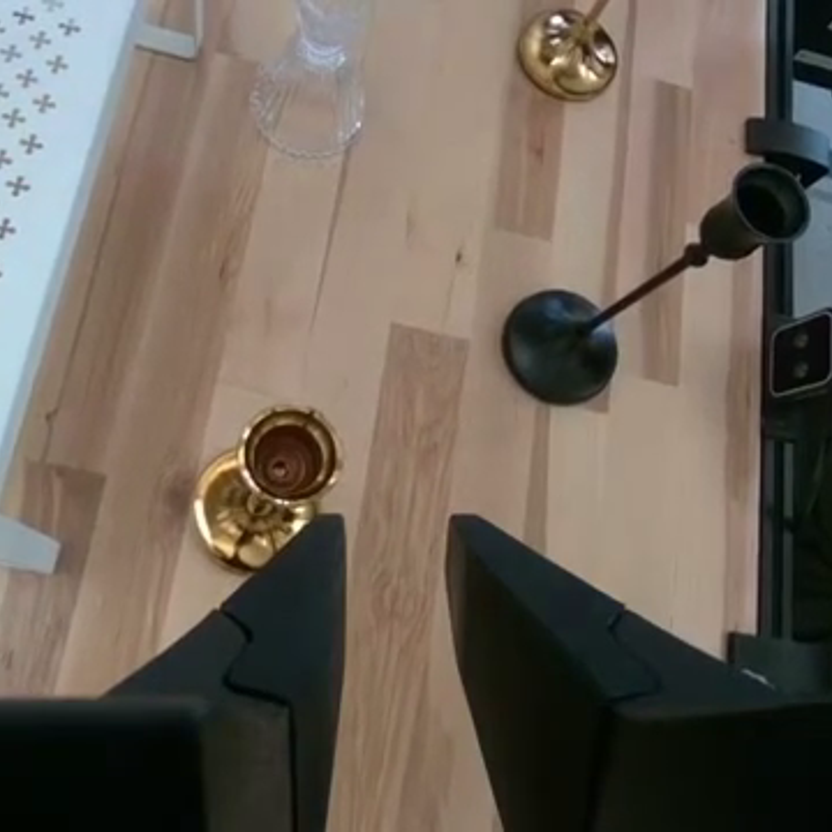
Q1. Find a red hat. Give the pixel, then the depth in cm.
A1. No red hat in this image

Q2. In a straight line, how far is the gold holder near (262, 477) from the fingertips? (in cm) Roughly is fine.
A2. Around 13 cm

